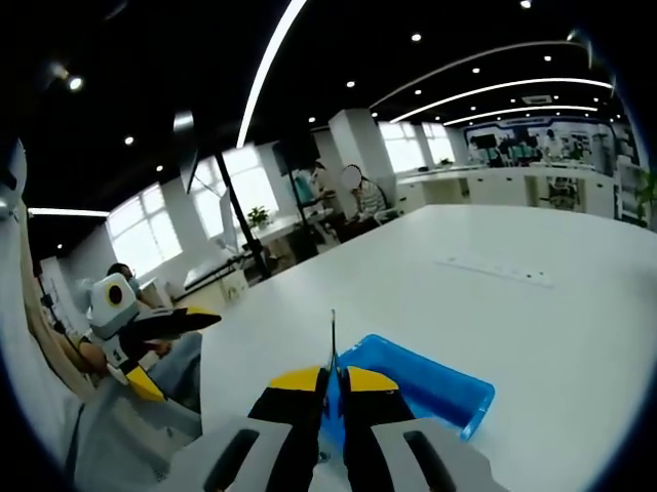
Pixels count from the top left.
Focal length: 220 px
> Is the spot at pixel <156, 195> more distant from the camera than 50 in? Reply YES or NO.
YES
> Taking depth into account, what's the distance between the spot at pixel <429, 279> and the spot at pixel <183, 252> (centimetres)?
It comes to 435.7 cm.
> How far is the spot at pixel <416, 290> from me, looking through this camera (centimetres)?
Estimated at 39.8 cm.
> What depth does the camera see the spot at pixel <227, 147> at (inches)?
The camera is 139.2 in from the spot at pixel <227, 147>.
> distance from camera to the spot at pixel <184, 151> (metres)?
0.636 m from the camera.
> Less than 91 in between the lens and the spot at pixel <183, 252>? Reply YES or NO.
NO
